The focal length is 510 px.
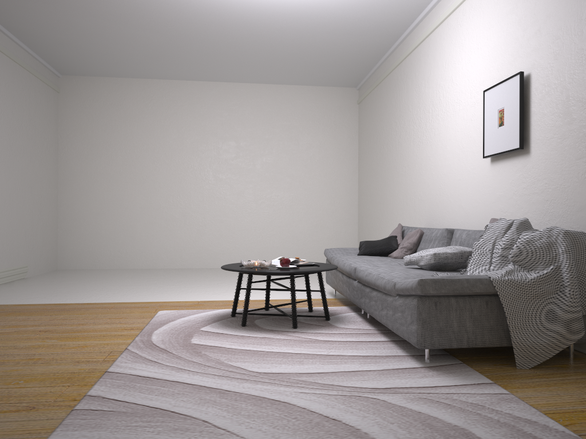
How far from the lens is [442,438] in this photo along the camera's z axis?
1854mm

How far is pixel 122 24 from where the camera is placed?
20.4 ft

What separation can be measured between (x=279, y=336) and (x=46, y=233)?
5.90 meters

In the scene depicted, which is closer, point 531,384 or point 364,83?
point 531,384

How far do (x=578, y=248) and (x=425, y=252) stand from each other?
1077mm

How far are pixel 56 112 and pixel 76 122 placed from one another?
0.32 meters

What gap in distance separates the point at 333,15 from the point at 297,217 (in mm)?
3877

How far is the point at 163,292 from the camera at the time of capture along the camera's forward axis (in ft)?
18.7

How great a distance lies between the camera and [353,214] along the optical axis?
9.09 metres

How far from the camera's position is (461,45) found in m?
4.89

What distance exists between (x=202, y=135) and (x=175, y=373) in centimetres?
658

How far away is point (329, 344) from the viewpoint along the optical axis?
3.25 meters

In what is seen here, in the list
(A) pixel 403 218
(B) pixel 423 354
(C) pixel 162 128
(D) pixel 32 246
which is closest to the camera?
(B) pixel 423 354

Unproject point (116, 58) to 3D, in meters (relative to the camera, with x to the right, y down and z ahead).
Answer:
(-2.91, -2.39, 7.50)

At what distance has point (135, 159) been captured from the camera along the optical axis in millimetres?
8540

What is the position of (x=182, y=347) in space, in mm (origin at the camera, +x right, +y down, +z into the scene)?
(-817, 799, 3165)

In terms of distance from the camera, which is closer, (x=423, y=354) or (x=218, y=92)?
(x=423, y=354)

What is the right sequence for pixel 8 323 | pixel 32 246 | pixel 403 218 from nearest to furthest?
pixel 8 323 < pixel 403 218 < pixel 32 246

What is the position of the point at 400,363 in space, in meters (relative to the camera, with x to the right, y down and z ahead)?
(0.49, 0.80, 2.83)

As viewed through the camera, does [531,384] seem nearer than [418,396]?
No

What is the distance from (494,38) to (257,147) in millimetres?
5215

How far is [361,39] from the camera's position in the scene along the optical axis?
6.66 m

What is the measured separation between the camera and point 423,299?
2.78m
